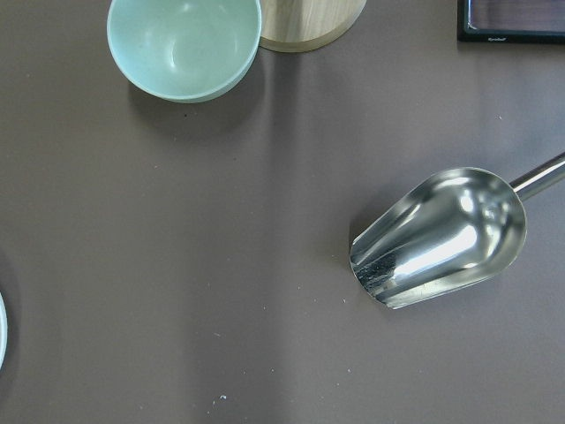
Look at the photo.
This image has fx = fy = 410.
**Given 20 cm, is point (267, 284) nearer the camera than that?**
no

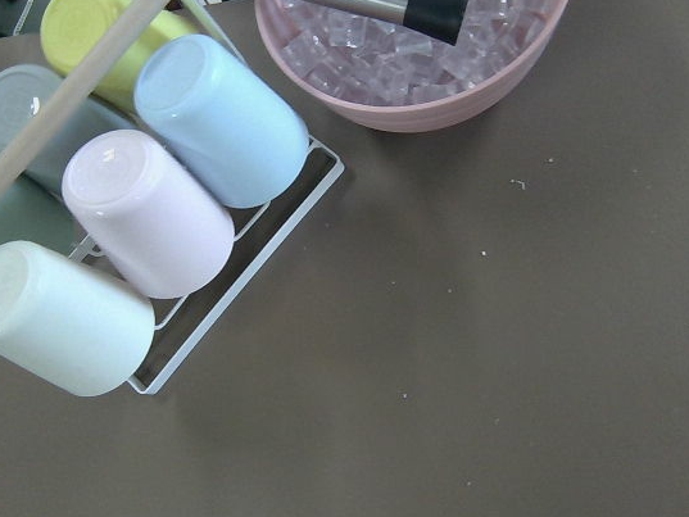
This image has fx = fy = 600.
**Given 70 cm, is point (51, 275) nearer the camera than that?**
yes

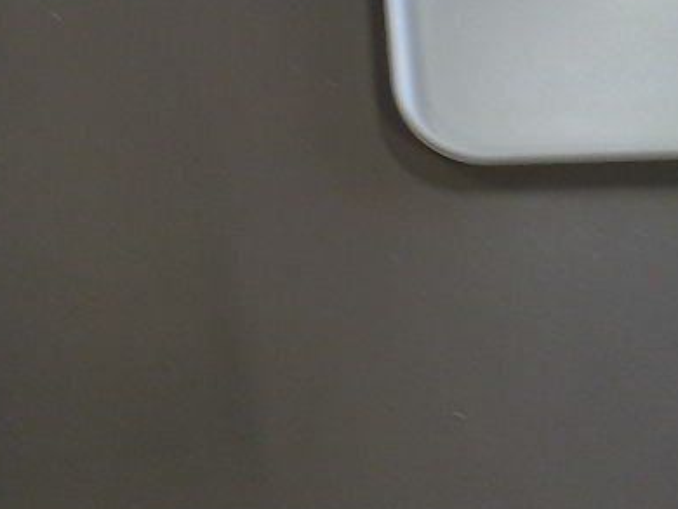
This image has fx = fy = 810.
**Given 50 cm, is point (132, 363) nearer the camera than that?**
yes

